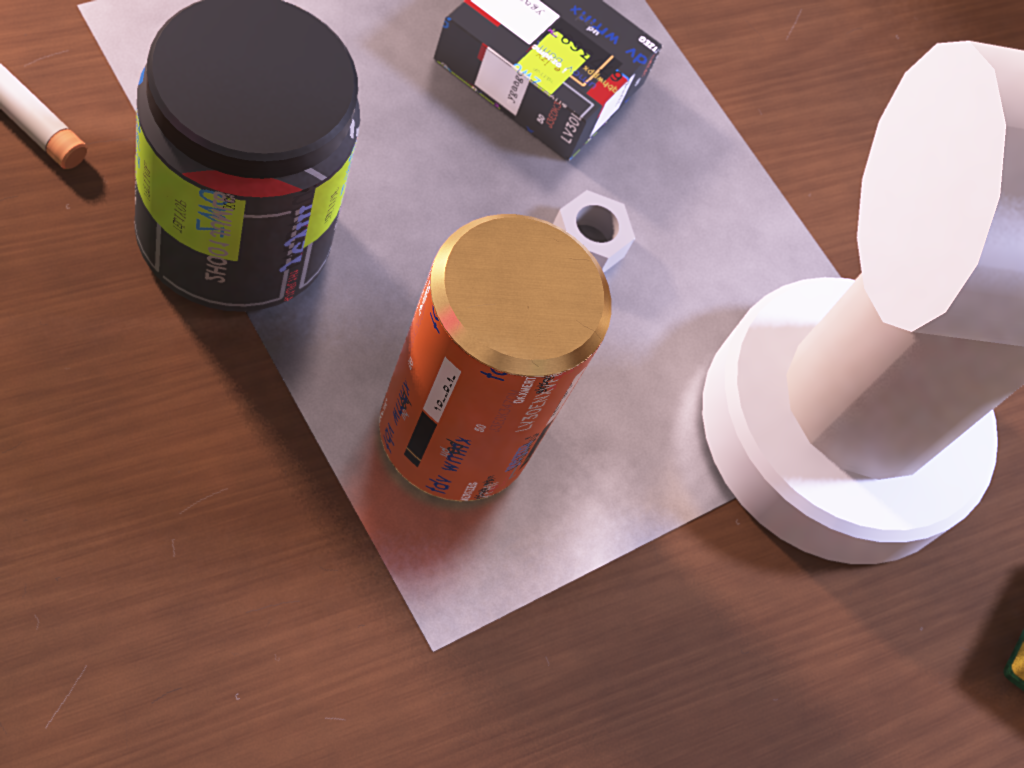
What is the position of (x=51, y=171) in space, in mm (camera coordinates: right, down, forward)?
(-199, -92, 615)

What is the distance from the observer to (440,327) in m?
0.491

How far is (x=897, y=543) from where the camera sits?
1.959 ft

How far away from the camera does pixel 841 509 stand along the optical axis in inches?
23.28

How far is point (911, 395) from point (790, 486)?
0.232 feet

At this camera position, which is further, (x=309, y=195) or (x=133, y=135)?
(x=133, y=135)

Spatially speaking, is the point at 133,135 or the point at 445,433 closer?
the point at 445,433

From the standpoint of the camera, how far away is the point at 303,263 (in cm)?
58.6

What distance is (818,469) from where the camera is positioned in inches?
23.53

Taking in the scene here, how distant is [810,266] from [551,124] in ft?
0.471

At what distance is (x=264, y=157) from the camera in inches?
20.11

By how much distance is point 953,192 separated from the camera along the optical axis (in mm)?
460

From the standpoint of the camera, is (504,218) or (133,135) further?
(133,135)

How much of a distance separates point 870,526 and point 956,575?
0.069 m

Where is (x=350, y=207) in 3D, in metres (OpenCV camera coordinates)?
(-0.073, -0.080, 0.643)

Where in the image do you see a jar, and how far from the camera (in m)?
(242, 151), 0.509 m

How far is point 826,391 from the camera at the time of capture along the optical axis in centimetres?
58.1

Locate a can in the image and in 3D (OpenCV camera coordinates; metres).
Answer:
(492, 354), at (-0.007, -0.010, 0.485)

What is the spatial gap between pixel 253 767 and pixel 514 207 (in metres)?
0.282
